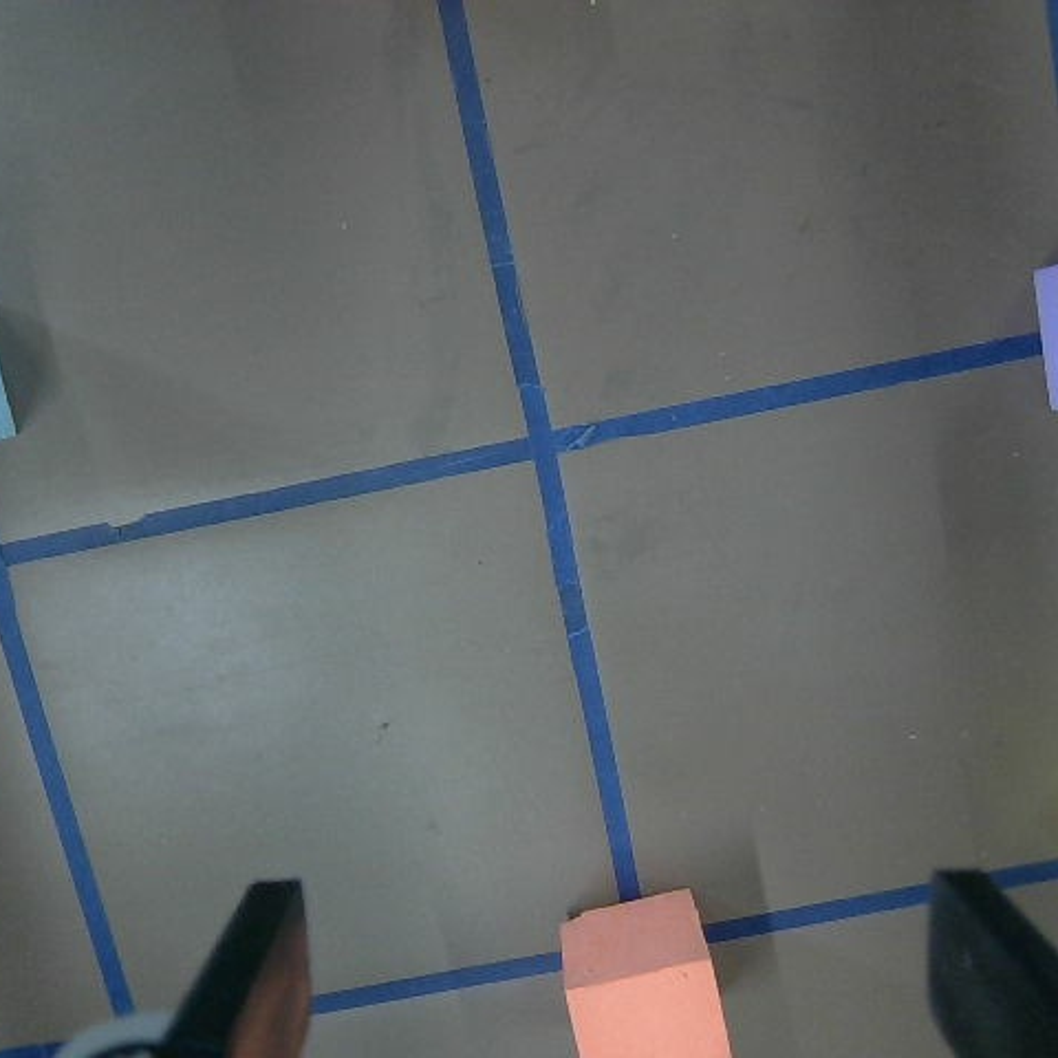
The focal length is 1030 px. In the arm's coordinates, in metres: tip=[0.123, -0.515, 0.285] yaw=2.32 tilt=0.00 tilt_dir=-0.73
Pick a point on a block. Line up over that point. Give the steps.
Block: at (642, 981)
Going straight down, the gripper lands at: (568, 592)
Gap right in the picture ≈ 0.024 m
Gap up in the picture ≈ -0.147 m
Picture right, in the arm's axes = (cos(yaw), sin(yaw)) = (cos(2.32), sin(2.32)) = (-0.681, 0.732)
Picture up, in the arm's axes = (-sin(yaw), cos(yaw)) = (-0.732, -0.681)
Move = gap right × picture right + gap up × picture up = 0.024 × (-0.681, 0.732) + (-0.147) × (-0.732, -0.681) = (0.091, 0.118) m
Target = tip + move = (0.123, -0.515) + (0.091, 0.118) = (0.214, -0.397) m
Length of the move = √(0.091² + 0.118²) = 0.149 m
Lined up before moving (within 0.02 m)? 0.149 ≥ 0.02, so no
